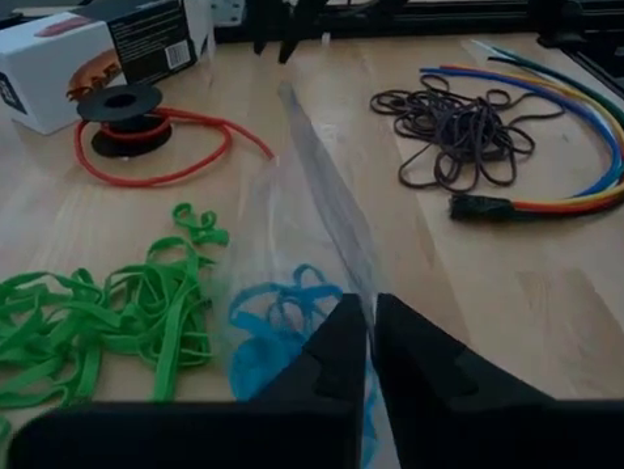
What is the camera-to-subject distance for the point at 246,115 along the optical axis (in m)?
0.41

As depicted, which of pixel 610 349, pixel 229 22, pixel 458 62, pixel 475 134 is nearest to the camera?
pixel 610 349

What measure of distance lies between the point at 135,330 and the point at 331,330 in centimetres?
16.7

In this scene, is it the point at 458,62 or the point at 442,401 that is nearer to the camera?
the point at 442,401

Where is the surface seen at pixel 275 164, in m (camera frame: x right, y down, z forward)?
(-0.029, -0.056, 0.342)

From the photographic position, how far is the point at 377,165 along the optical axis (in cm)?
33.9

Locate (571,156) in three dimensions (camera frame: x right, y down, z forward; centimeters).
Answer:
(21.5, -6.5, 33.9)

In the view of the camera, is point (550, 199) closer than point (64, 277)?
No

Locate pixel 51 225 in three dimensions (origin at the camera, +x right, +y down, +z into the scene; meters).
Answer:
(-0.179, -0.006, 0.300)

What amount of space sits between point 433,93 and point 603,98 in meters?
0.17

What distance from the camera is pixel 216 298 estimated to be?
0.24 metres

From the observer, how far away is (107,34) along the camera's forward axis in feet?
1.30

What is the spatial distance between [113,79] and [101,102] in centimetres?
7.4

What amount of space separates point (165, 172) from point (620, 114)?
404mm

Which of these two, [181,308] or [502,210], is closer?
[181,308]

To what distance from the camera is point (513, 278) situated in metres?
0.25

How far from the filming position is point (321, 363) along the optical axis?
0.07 meters

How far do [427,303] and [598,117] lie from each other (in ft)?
0.92

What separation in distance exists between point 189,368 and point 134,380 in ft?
0.09

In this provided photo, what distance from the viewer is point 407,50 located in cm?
50.9

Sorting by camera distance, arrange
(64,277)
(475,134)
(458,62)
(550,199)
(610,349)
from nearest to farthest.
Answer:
(610,349)
(64,277)
(550,199)
(475,134)
(458,62)

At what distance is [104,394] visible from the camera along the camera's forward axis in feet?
0.69

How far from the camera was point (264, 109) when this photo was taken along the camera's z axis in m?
0.41
